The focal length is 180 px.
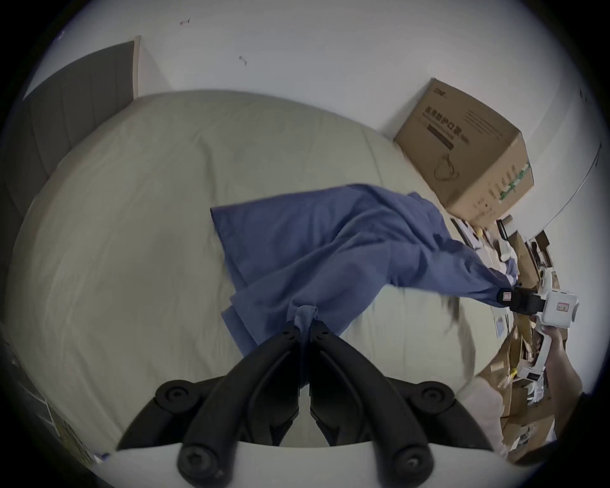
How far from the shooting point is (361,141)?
1.988ft

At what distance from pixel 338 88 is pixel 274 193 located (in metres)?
0.797

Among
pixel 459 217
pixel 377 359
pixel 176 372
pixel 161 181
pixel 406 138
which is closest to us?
pixel 176 372

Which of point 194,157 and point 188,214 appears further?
point 194,157

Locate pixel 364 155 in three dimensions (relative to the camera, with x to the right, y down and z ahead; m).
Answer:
(0.195, -0.296, 0.530)

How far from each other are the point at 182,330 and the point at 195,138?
0.395 metres

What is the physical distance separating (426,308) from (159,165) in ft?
1.854

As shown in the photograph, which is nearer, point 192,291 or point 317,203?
point 192,291

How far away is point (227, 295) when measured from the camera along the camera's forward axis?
0.188 meters

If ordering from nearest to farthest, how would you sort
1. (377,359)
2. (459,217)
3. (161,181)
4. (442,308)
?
(377,359)
(161,181)
(442,308)
(459,217)

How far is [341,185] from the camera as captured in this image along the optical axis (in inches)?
14.65

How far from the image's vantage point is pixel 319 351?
7.5 centimetres

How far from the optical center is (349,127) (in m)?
0.676

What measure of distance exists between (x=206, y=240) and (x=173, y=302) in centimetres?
9.0

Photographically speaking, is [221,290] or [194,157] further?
[194,157]

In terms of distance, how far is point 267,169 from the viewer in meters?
0.325

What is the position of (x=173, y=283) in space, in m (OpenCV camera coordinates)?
(-0.153, 0.045, 0.171)

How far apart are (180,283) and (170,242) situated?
0.060m

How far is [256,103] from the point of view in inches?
21.38

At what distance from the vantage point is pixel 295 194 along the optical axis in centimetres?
29.2

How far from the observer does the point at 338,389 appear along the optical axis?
0.057 m

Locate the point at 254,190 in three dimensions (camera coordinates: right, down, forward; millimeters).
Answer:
(-86, -90, 284)

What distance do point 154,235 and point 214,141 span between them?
262mm
